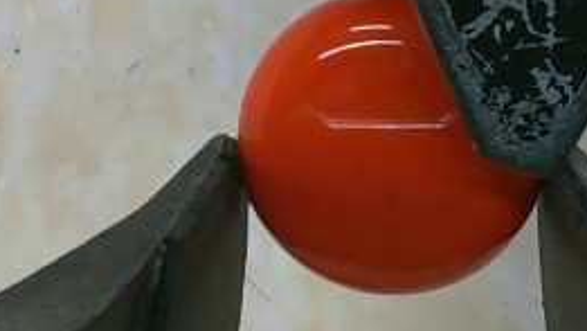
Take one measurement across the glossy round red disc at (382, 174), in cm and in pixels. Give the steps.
Actual size ≈ 4.7 cm
Edge pixels: (283, 33), (456, 280)
Apparent size = √((456 - 283)² + (280 - 33)²) = 302 px
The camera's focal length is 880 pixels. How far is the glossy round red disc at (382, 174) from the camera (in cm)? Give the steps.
Depth = focal length · actual size / apparent size = 880 · 4.7 / 302 = 13.7 cm
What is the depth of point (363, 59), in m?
0.130
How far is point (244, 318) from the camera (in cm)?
30.8
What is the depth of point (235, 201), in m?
0.128
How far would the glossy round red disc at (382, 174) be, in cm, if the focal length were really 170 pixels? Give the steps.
Depth = focal length · actual size / apparent size = 170 · 4.7 / 302 = 2.6 cm
